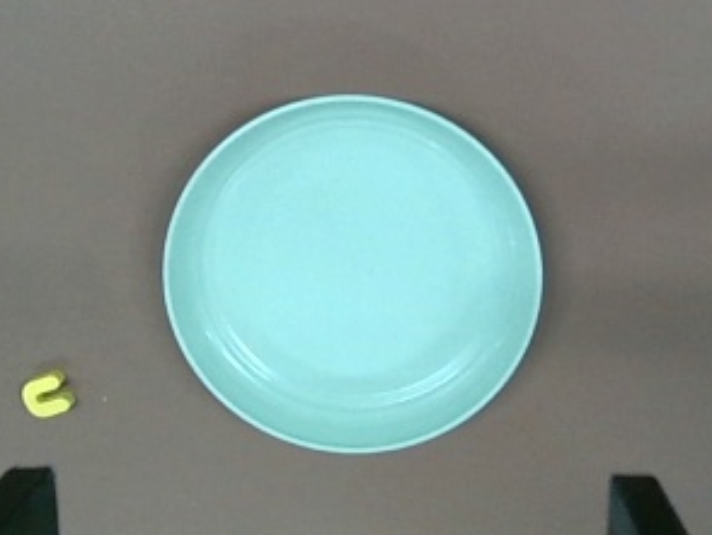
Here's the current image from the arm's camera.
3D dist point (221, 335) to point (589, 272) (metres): 0.204
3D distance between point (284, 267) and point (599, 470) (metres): 0.217
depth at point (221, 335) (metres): 0.526
